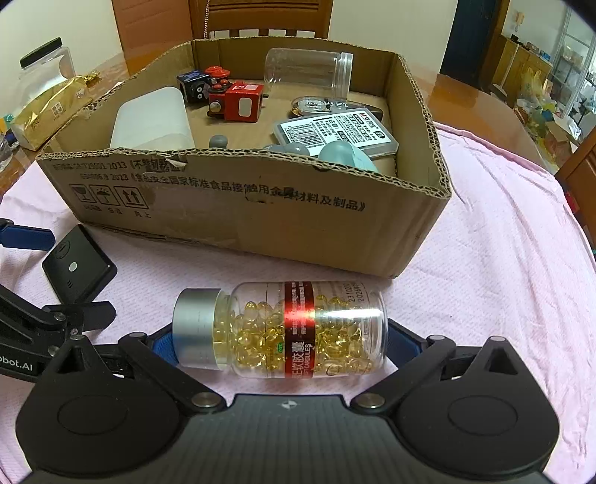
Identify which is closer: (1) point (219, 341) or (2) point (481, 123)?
(1) point (219, 341)

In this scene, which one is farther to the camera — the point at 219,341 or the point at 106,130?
the point at 106,130

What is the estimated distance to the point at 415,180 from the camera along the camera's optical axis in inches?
5.66

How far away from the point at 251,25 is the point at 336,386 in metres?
0.86

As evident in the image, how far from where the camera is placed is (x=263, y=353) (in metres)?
0.10

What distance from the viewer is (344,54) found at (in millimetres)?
222

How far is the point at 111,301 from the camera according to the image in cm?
15.3

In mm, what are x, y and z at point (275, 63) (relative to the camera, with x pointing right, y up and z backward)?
(-13, 203, -242)

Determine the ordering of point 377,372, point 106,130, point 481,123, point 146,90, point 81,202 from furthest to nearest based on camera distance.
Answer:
point 481,123, point 146,90, point 106,130, point 81,202, point 377,372

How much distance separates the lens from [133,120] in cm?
16.5

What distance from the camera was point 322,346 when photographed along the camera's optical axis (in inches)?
3.96

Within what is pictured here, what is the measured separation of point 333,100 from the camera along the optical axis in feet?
0.77

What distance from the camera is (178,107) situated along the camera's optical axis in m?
0.18

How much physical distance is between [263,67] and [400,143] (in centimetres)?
19.9

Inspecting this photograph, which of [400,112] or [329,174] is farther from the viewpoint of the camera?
[400,112]

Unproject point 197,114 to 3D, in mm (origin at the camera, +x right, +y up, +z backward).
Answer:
(-89, 139, -238)

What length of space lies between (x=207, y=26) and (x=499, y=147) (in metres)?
0.80

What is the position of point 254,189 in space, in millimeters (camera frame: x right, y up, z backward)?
(-15, 29, -118)

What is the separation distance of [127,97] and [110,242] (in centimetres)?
13.9

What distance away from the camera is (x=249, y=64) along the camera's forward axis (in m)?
0.28

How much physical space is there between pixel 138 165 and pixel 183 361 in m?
0.09

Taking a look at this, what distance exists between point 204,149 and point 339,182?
5.8cm

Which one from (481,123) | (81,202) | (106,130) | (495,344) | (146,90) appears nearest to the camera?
(495,344)
